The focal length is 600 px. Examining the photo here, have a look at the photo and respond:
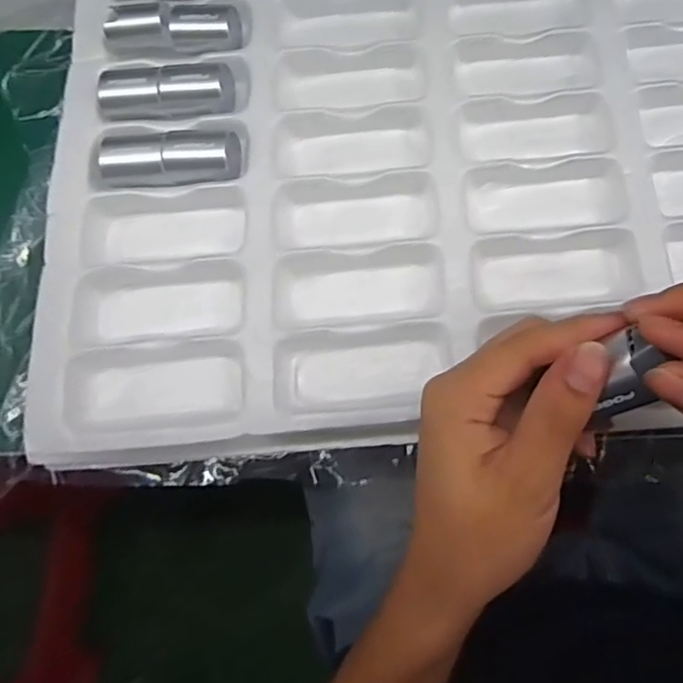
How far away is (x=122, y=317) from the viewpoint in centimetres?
37.7

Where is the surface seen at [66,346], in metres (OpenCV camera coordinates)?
(-0.142, -0.003, 0.357)

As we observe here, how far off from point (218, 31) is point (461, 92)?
154mm

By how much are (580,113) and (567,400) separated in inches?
8.00

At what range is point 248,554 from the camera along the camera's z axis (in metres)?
1.039

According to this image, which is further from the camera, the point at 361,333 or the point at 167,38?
the point at 167,38

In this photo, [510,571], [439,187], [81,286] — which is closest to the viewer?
[510,571]

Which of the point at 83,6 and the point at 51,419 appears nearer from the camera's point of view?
the point at 51,419

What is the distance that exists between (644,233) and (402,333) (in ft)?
0.481

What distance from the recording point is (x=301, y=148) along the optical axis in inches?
14.26

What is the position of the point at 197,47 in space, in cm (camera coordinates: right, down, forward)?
(-9.0, -18.6, 36.9)

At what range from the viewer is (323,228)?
356 mm

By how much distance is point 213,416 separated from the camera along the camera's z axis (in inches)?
13.32

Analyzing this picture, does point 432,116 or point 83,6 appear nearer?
point 432,116

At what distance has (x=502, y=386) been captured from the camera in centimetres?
24.3

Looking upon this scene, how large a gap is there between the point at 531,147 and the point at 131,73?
245 millimetres

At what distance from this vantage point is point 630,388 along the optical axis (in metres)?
0.222

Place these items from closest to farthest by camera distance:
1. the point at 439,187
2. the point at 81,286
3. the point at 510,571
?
1. the point at 510,571
2. the point at 439,187
3. the point at 81,286

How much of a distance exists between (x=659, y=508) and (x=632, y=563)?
1.78 inches

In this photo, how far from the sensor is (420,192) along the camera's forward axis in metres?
0.347

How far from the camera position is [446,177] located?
32.6cm

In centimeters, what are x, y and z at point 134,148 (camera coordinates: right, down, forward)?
(-11.5, -11.2, 35.0)

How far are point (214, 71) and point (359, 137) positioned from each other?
93 mm
